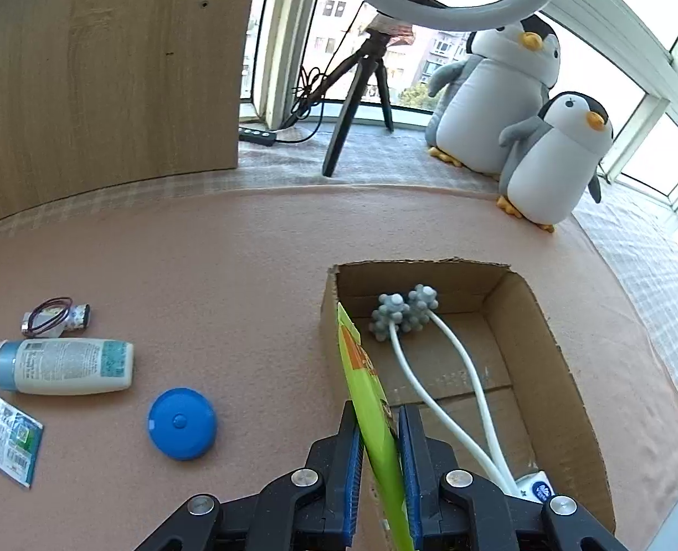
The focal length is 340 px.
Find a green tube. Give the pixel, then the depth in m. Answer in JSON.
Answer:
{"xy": [368, 387], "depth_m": 0.109}

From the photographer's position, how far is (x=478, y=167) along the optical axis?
0.485m

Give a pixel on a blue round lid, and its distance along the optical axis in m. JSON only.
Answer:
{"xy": [182, 423], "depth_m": 0.195}

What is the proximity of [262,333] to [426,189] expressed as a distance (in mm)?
286

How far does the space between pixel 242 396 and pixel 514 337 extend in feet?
0.739

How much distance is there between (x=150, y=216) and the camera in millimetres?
325

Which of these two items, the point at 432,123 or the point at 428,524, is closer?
the point at 428,524

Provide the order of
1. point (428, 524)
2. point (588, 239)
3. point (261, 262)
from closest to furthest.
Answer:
point (428, 524), point (261, 262), point (588, 239)

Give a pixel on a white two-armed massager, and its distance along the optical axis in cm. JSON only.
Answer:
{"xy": [407, 311], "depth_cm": 24.7}

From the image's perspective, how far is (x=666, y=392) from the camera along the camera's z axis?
0.949 ft

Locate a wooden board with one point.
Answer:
[85, 71]

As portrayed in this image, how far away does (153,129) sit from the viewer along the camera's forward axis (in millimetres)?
329

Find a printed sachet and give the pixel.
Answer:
(5, 433)

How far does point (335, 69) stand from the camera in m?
0.392

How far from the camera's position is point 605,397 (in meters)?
0.272

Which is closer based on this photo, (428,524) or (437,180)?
(428,524)

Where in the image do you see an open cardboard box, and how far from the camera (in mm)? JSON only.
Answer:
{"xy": [561, 364], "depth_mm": 213}

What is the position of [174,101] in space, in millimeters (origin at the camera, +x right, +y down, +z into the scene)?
(-189, -199, 317)

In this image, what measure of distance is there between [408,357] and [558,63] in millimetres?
482

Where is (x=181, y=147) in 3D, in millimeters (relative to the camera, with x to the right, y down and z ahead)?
(-188, -155, 356)

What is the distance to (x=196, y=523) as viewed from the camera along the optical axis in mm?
56

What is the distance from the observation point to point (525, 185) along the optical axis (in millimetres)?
398

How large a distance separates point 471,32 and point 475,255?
361mm
